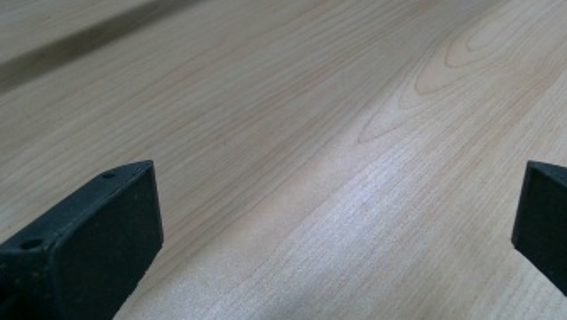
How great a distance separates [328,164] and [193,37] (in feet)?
0.486

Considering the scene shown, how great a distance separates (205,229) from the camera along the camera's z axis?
14.3 cm

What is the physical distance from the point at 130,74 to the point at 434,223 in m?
0.192

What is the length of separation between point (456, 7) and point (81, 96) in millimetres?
242

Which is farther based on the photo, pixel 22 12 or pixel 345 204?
pixel 22 12

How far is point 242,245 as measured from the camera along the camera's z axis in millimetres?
136

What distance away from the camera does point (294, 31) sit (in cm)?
23.9

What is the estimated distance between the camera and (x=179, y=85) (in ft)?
0.700

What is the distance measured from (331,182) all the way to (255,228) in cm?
3.6

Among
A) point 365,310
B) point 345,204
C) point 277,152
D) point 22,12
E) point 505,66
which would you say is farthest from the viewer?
point 22,12

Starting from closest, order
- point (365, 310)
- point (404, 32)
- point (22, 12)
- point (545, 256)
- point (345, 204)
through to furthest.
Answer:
point (545, 256)
point (365, 310)
point (345, 204)
point (404, 32)
point (22, 12)

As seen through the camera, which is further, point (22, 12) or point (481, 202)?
point (22, 12)

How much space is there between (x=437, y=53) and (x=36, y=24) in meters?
0.303

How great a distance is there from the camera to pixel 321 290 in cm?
12.0

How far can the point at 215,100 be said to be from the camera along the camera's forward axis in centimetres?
19.9

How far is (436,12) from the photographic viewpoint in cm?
23.3

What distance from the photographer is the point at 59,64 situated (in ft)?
0.811

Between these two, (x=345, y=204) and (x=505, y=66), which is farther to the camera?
(x=505, y=66)

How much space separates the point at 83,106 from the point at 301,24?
0.143 meters

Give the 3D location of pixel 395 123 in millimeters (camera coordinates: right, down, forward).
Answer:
(52, -17, 168)

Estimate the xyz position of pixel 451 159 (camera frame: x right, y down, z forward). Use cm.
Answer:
(7.0, 0.0, 15.0)

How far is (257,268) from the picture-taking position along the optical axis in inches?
5.08

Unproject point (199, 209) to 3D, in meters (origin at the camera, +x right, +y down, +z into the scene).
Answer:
(-0.034, 0.020, 0.150)
